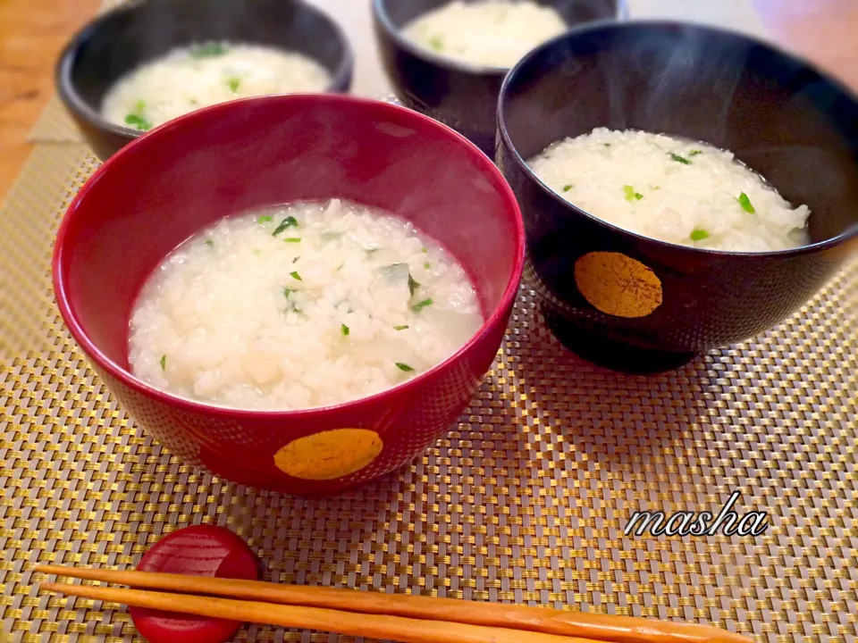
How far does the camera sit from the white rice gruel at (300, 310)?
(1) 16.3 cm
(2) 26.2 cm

(2) 26.2 cm

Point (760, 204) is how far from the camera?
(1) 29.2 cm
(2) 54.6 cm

(1) 29.2 cm

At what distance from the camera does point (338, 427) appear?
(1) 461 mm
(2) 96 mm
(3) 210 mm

(3) 210 mm

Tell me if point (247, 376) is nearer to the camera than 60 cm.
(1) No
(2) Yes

(2) Yes

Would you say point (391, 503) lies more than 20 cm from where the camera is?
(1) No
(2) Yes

(2) Yes

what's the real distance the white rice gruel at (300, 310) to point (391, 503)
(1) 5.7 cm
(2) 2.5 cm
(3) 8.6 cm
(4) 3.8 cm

(1) 5.7 cm

